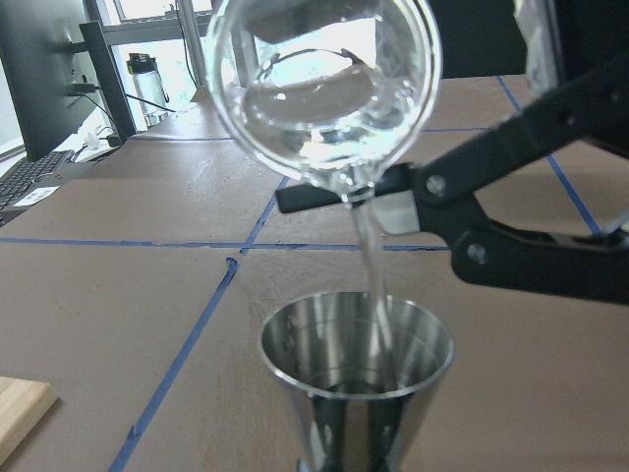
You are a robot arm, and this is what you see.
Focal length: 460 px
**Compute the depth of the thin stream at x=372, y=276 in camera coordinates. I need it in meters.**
0.209

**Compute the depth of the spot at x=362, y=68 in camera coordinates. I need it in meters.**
0.175

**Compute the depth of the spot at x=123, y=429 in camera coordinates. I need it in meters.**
0.348

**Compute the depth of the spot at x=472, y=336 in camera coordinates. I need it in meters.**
0.392

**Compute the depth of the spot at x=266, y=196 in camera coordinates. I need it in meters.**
0.677

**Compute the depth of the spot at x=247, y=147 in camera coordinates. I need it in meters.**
0.177

